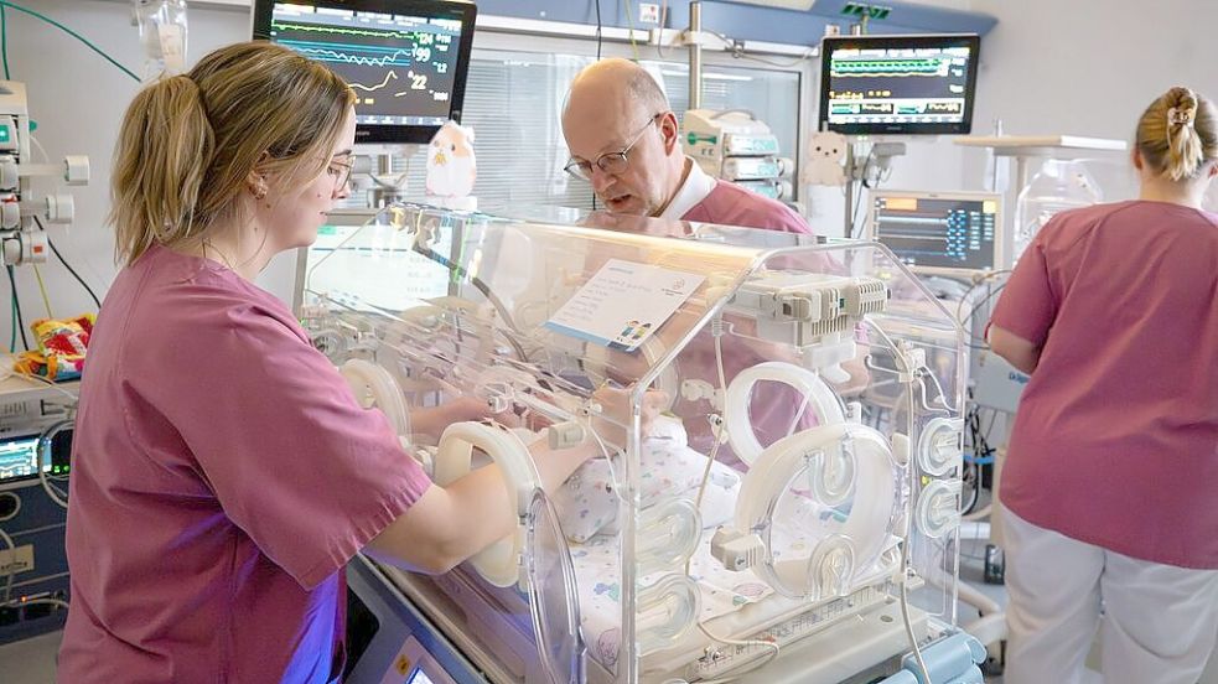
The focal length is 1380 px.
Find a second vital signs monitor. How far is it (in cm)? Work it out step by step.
Position in the image: (898, 84)
Edge pixels: (820, 87), (975, 81)
Size in pixels = √((975 - 820)² + (87 - 81)²) = 155 px
Real size ≈ 42.2 cm
Depth = focal length × real size / size in pixels = 1380 × 42.2 / 155 = 375.7 cm
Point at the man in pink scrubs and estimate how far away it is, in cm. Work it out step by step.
Position in the image: (670, 188)
Edge pixels: (596, 62), (786, 434)
Size in pixels = √((786 - 596)² + (434 - 62)²) = 418 px
Real size ≈ 68.3 cm
Depth = focal length × real size / size in pixels = 1380 × 68.3 / 418 = 225.5 cm
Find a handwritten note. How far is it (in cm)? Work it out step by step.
Position in the image: (623, 304)
Edge pixels: (550, 328), (704, 278)
Size in pixels = √((704 - 550)² + (328 - 278)²) = 162 px
Real size ≈ 19.4 cm
Depth = focal length × real size / size in pixels = 1380 × 19.4 / 162 = 165.3 cm
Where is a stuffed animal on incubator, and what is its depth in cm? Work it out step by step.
Position in the image: (451, 161)
Edge pixels: (449, 197), (455, 122)
Size in pixels = √((455 - 449)² + (197 - 122)²) = 75 px
Real size ≈ 15.0 cm
Depth = focal length × real size / size in pixels = 1380 × 15.0 / 75 = 276.0 cm
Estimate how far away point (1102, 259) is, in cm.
239.6
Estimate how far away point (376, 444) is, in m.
1.49
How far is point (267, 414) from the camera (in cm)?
145.7
